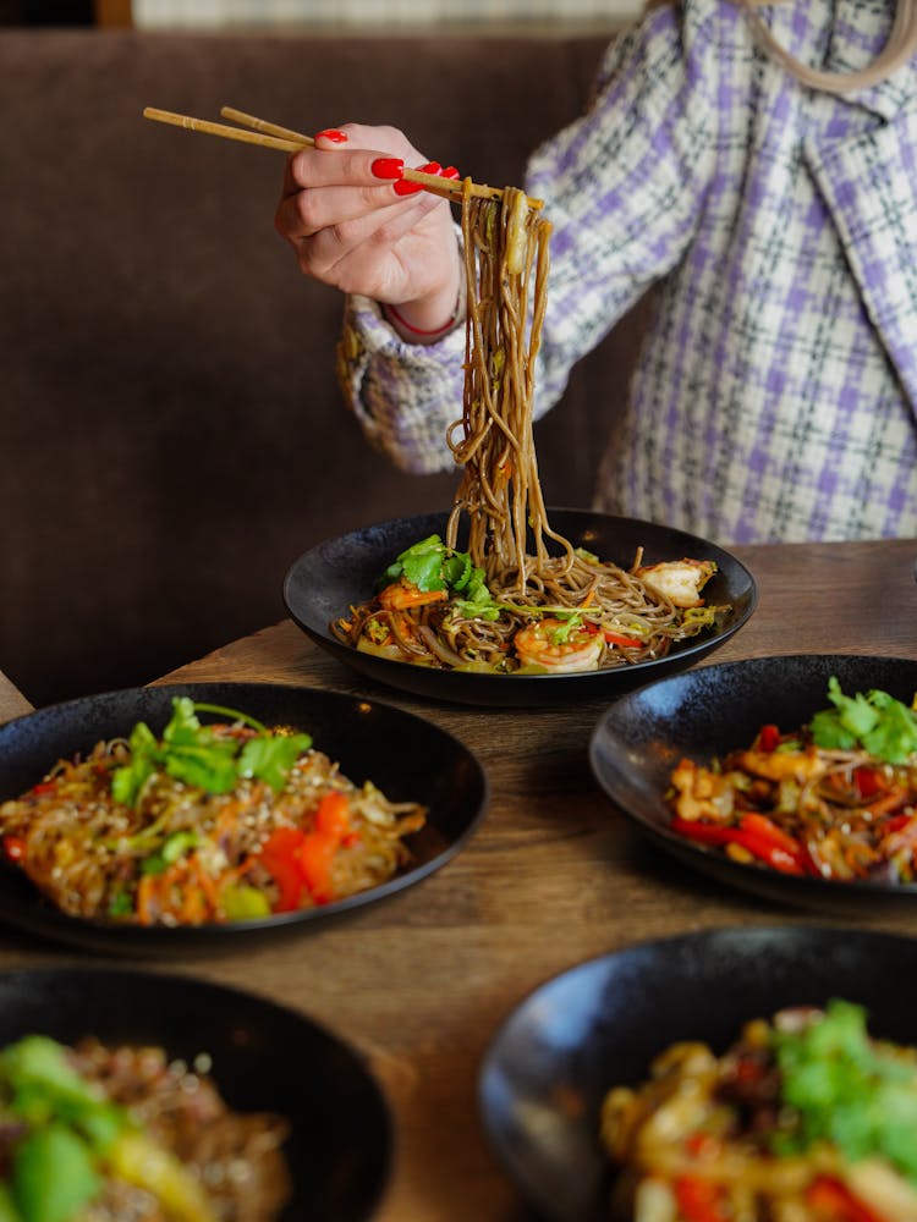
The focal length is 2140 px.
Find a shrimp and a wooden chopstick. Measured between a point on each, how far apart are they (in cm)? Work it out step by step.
Shrimp: at (558, 647), depth ≈ 111.3 cm
Wooden chopstick: at (297, 139), depth ≈ 113.2 cm
Gap in the image plane ≈ 30.0 cm
Depth gap = 113.2 - 111.3 = 1.9 cm
Straight-line distance = √(gap in the image plane² + depth gap²) = √(30.0² + 1.9²) = 30.1 cm
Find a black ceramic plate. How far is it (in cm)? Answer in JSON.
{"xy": [592, 532], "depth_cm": 131.0}
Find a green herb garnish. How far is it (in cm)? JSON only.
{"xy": [204, 753], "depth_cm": 96.2}
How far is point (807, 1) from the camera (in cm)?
147.9
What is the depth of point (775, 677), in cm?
108.6
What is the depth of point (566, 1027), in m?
0.825
